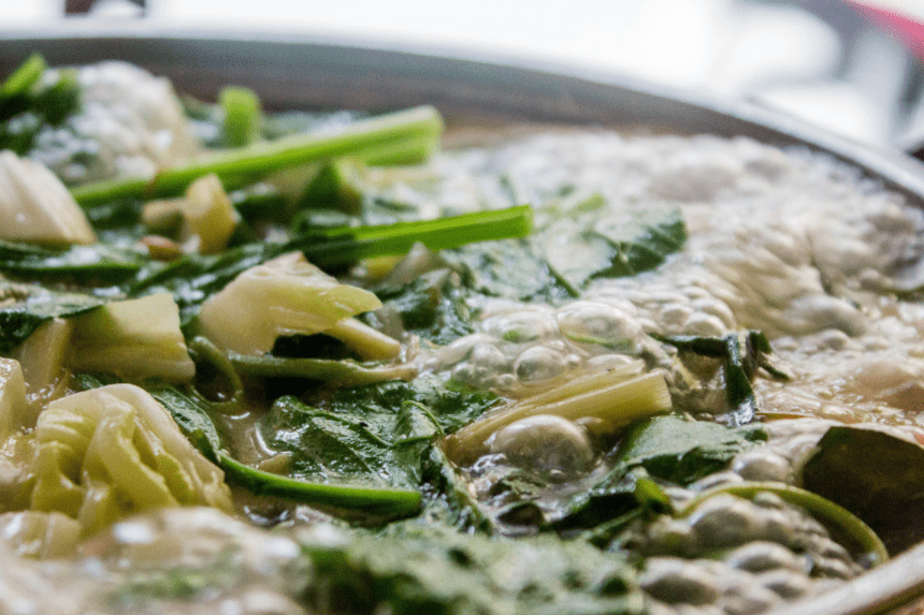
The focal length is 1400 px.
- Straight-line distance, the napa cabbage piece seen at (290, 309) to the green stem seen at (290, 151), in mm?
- 73 mm.
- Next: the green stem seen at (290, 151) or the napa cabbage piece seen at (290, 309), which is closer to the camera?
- The napa cabbage piece.
